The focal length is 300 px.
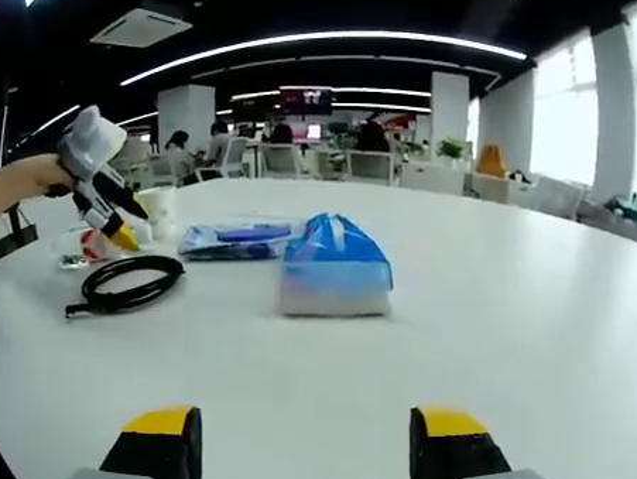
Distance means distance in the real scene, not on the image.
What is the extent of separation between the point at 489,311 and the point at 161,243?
49.8 centimetres

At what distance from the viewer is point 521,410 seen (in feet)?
0.498

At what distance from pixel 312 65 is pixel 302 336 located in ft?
19.703

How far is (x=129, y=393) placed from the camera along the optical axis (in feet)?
0.516

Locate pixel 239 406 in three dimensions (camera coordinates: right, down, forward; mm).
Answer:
(-50, 105, 163)

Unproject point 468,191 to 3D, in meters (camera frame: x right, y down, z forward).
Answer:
(1.791, -0.617, 3.242)

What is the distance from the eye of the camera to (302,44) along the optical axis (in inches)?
166.36

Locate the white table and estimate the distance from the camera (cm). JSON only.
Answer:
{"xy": [527, 329], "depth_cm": 24.8}

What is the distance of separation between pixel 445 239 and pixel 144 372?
0.524 m

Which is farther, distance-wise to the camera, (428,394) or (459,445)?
(428,394)

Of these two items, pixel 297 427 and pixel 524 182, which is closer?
pixel 297 427

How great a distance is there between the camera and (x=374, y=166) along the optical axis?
2.858 meters

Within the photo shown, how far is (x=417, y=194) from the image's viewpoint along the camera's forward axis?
104.9 centimetres

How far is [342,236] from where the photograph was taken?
286 mm

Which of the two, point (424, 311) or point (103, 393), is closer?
point (103, 393)

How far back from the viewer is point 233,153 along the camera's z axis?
3087 millimetres

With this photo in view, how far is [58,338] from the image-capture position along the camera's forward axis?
198 mm

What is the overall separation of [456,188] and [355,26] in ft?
8.744
